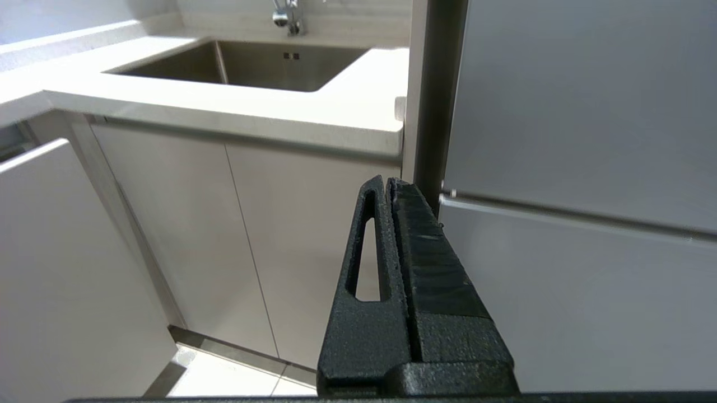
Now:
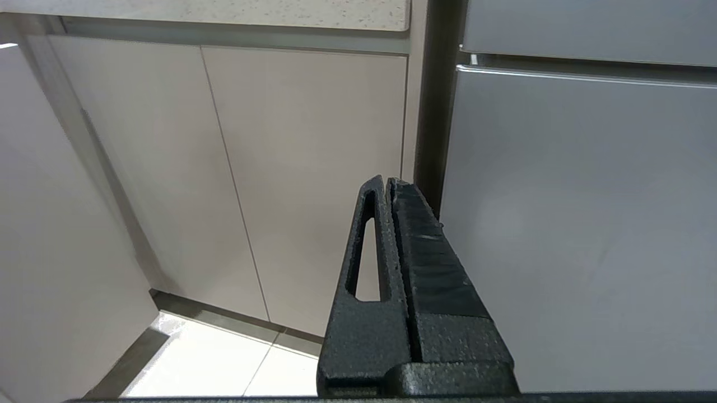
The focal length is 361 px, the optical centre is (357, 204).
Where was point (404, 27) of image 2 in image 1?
[398, 152]
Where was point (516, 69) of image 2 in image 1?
[487, 204]
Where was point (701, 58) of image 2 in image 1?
[623, 214]
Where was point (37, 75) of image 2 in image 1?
[78, 153]
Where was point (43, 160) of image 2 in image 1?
[86, 233]
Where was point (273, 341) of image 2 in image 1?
[281, 373]
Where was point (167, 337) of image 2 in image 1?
[184, 369]
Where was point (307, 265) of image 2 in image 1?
[314, 316]
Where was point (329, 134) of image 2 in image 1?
[335, 219]
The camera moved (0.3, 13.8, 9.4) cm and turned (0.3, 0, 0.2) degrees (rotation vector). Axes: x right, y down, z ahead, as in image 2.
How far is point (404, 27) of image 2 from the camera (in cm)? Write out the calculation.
In image 1: (398, 152)
Lens distortion: small
With the camera's turn undone = (398, 152) rotated by (-0.3, 0, -0.2) degrees = (398, 154)
Disparity in y = 154 - 27 = 127 px
Pixels from centre = 154 - 204 = -50 px
Depth = (focal length · move down - pixels from centre · move ahead) / disparity = (361 · 13.8 - (-50) · 9.4) / 127 = (4981.8 - (-470)) / 127 = 5451.8 / 127 = 42.9 cm
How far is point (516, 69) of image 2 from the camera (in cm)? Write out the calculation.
In image 1: (487, 204)
Lens distortion: small
With the camera's turn undone = (487, 204) rotated by (-0.3, 0, -0.2) degrees = (487, 205)
Disparity in y = 205 - 69 = 136 px
Pixels from centre = 205 - 204 = 1 px
Depth = (focal length · move down - pixels from centre · move ahead) / disparity = (361 · 13.8 - 1 · 9.4) / 136 = (4981.8 - 9.4) / 136 = 4972.4 / 136 = 36.6 cm
